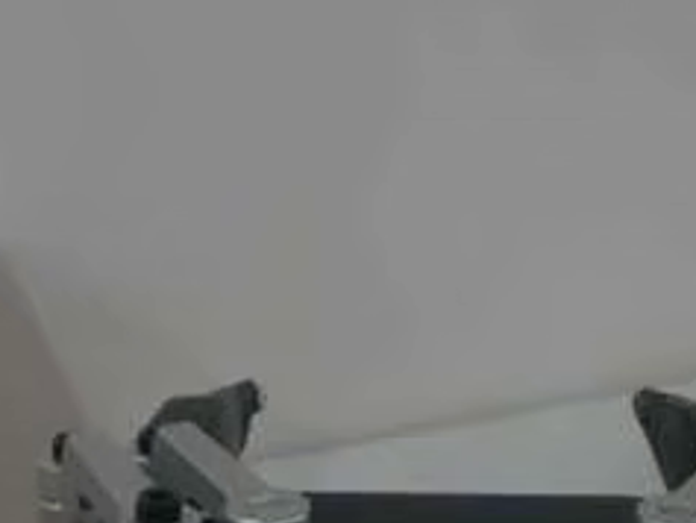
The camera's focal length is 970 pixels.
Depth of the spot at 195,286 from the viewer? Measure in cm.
69.6 centimetres

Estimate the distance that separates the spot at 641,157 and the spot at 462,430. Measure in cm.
22.3 centimetres

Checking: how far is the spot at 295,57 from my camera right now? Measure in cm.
64.0 centimetres

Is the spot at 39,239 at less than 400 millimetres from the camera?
No

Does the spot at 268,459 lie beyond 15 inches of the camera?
Yes

